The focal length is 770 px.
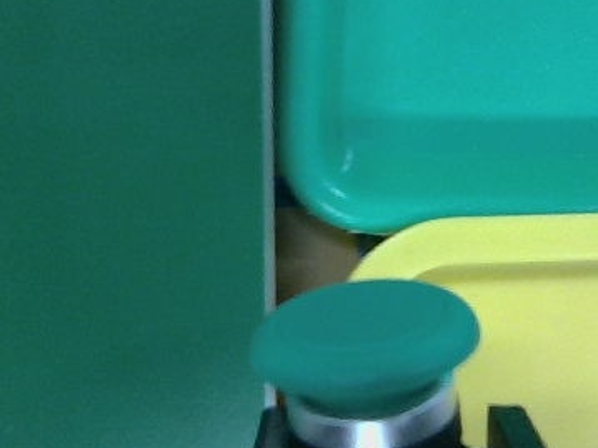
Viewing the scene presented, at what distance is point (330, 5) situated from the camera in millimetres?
227

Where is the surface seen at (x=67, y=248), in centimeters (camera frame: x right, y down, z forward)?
(-5.2, 0.5, 17.7)

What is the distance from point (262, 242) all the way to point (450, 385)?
2.36 inches

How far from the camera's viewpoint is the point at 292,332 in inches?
5.71

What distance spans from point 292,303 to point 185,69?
0.058m

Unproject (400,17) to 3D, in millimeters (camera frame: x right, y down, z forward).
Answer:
(32, -65, 239)

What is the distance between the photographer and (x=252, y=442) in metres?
0.193

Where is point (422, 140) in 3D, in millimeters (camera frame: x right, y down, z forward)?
(40, -27, 249)

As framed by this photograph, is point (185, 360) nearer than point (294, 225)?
Yes

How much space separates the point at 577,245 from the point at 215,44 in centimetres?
13.1

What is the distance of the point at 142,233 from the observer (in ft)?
0.584

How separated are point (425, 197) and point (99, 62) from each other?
0.111 m

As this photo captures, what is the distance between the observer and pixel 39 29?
0.544ft

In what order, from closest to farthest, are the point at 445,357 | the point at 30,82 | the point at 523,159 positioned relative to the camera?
the point at 445,357 → the point at 30,82 → the point at 523,159

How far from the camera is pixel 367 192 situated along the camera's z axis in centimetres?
23.5

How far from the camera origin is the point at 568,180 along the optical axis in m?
0.248

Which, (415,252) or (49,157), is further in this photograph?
(415,252)

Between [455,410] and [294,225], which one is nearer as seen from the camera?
[455,410]

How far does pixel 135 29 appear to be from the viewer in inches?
6.59

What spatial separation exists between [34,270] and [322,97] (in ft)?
0.315

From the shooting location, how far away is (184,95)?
0.171 meters

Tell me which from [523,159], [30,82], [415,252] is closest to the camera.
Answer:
[30,82]
